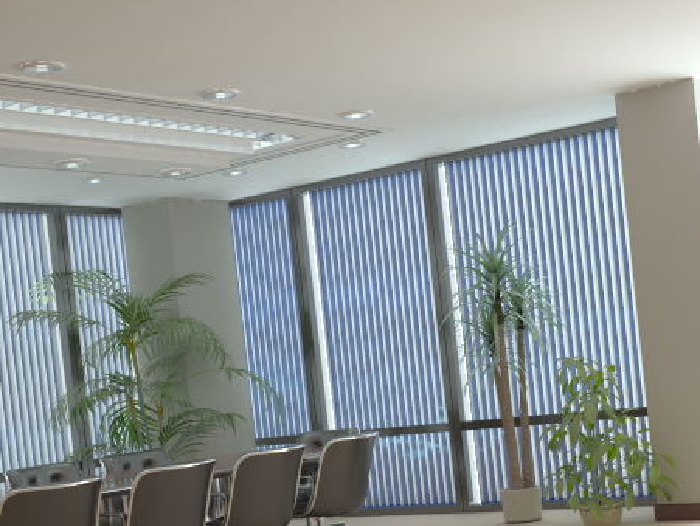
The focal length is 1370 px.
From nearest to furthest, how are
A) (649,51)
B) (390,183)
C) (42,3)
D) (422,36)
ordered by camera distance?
(42,3) → (422,36) → (649,51) → (390,183)

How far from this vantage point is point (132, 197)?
1235 cm

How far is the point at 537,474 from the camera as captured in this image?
11187 mm

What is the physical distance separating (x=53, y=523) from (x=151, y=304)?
182 inches

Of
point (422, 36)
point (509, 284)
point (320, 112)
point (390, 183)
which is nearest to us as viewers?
point (422, 36)

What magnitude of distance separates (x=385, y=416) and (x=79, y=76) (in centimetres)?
534

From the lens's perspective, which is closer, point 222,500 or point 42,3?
point 42,3

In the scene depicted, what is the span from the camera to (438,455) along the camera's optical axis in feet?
39.0

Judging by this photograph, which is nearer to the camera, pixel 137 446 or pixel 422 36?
pixel 422 36

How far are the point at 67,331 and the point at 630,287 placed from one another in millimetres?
4941

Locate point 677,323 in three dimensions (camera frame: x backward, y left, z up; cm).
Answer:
(-942, -228, -42)

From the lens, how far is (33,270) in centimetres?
1218

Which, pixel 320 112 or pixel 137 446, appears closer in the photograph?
pixel 320 112

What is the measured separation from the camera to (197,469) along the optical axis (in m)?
8.05

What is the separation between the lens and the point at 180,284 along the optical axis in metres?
12.5

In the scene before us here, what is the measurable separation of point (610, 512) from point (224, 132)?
3.82 meters

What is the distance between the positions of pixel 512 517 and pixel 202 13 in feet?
16.8

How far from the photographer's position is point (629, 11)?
7.45m

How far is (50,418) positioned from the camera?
441 inches

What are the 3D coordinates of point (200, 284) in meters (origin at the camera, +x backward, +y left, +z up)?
(-11.92, 1.27, -0.20)

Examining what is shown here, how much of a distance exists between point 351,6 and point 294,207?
591 cm

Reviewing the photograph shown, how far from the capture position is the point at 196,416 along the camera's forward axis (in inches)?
453

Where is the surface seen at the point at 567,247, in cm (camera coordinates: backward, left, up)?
(-1110, -177, 12)
